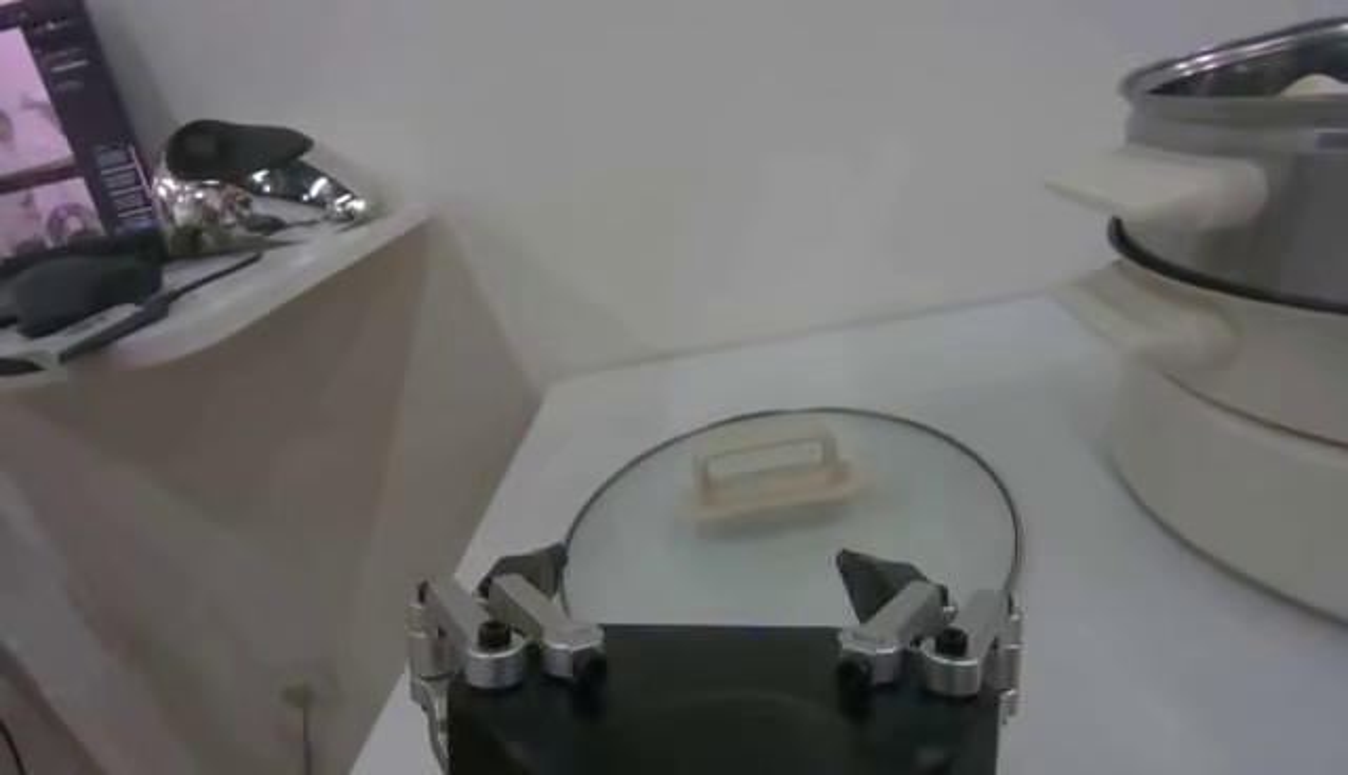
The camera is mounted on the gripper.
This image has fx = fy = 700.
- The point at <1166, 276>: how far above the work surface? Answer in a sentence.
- Its height is 150 mm.
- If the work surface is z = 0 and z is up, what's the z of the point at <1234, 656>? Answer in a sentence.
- It's 0 mm up.
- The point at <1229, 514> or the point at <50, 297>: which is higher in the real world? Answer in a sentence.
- The point at <50, 297> is higher.
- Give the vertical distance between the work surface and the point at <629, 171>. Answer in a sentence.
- It's 189 mm up.
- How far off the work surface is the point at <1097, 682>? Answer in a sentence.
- It's 0 mm up.
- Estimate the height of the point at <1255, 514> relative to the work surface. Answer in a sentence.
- Its height is 50 mm.
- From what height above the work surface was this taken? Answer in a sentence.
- The camera is at 287 mm.
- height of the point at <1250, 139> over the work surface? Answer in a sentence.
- It's 209 mm up.
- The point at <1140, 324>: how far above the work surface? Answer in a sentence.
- It's 133 mm up.
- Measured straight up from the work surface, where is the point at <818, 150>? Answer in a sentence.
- Its height is 172 mm.
